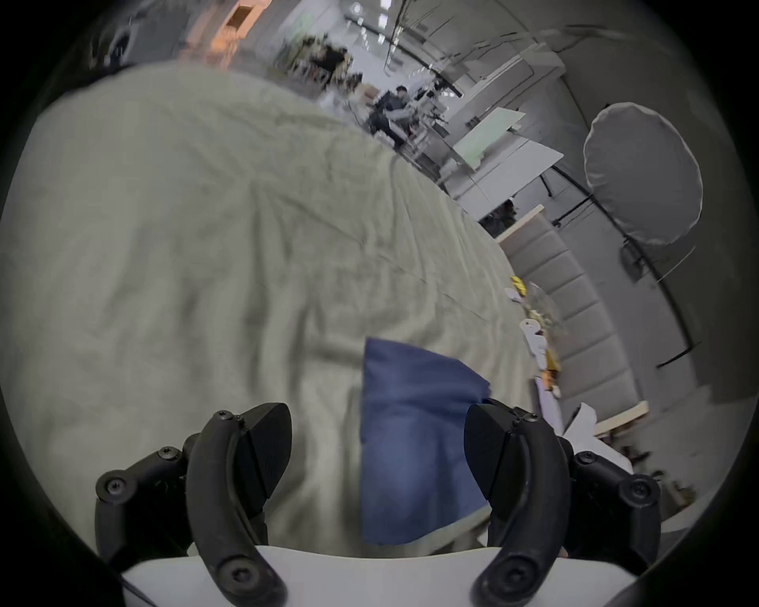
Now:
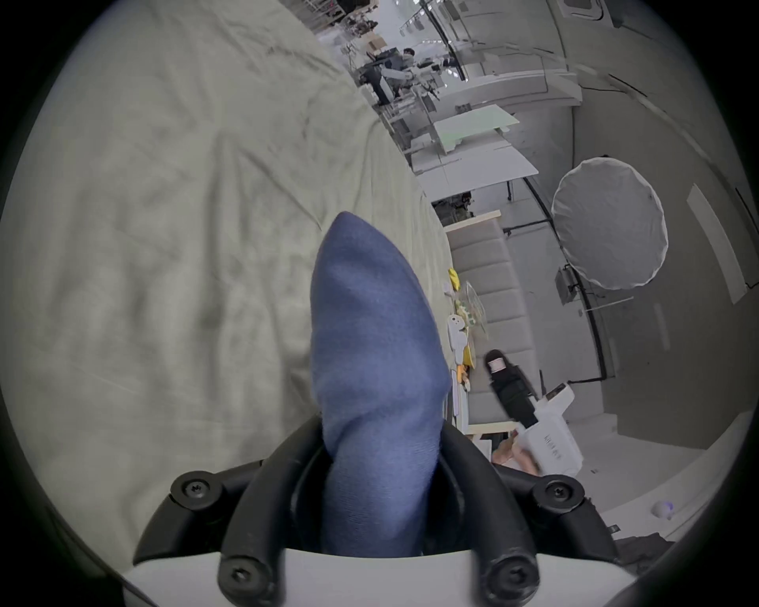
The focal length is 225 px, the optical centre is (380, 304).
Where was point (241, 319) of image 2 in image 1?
[291, 320]
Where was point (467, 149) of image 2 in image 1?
[492, 160]
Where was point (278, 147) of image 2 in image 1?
[306, 188]
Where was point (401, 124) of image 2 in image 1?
[424, 158]
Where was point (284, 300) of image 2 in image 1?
[334, 305]
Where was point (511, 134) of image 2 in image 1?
[525, 130]
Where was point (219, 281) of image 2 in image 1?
[268, 289]
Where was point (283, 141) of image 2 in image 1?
[309, 183]
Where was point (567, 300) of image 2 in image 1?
[636, 277]
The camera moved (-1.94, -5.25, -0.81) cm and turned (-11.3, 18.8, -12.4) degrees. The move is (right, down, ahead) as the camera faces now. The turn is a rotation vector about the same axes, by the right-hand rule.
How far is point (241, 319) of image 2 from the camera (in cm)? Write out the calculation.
Same point in image 1: (291, 320)
Lens distortion: too large to triangulate
Depth ≈ 15.2 cm
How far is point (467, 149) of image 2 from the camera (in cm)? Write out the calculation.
Same point in image 1: (492, 160)
Lens distortion: too large to triangulate
Depth ≈ 296.3 cm
